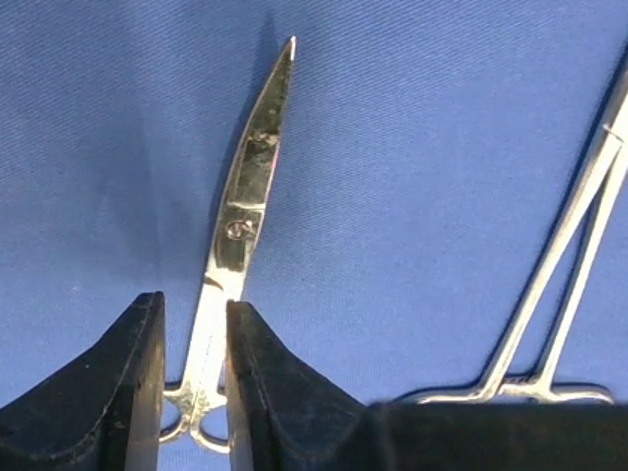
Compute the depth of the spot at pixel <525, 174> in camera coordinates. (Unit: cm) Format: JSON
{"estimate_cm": 15.1}
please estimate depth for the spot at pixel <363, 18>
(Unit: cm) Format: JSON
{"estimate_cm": 12.2}
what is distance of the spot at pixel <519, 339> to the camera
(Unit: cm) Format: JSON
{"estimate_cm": 18.7}
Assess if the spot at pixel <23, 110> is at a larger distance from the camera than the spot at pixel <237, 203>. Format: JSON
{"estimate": false}
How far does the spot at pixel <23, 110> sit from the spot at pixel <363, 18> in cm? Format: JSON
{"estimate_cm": 6.8}
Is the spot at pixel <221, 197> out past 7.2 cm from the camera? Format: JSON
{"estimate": true}
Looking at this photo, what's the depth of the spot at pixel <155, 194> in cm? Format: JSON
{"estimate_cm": 13.9}
